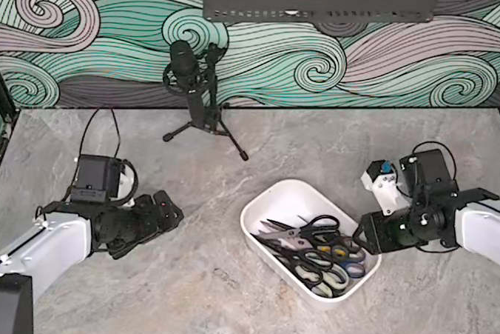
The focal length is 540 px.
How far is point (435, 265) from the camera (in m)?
0.981
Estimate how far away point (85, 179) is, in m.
0.755
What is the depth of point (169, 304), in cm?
93.5
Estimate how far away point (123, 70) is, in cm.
122.6
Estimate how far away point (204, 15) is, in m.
0.928
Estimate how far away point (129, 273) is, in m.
0.974
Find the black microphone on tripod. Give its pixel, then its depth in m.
(192, 69), 0.982 m
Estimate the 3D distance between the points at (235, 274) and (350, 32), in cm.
55.5
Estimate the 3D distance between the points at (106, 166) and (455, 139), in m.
0.793
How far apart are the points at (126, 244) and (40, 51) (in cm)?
54.7
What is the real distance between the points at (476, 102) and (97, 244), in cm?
97.2
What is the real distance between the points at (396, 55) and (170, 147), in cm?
53.4
